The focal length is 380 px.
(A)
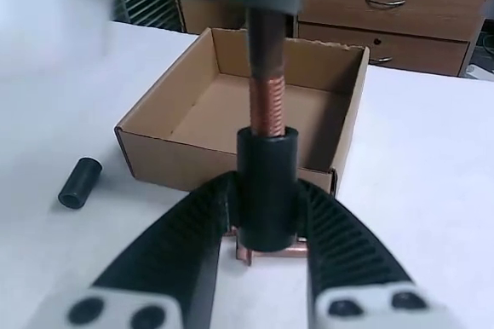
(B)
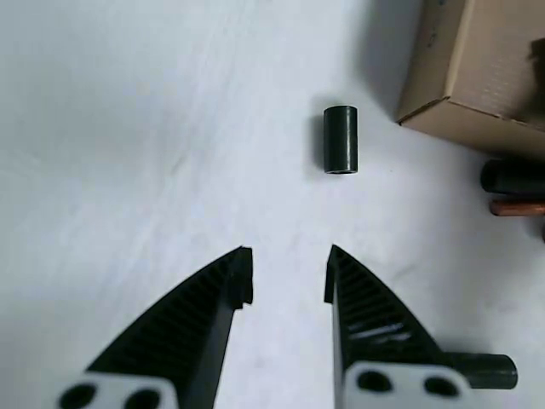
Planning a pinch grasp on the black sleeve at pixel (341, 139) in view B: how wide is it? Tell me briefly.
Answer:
Best guess: 2 cm.
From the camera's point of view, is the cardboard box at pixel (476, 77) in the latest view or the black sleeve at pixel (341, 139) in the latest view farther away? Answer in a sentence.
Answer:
The cardboard box is farther.
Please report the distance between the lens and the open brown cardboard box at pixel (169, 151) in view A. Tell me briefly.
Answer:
Maybe 26 cm.
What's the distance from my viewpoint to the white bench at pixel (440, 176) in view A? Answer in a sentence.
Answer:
I'd say 30 cm.
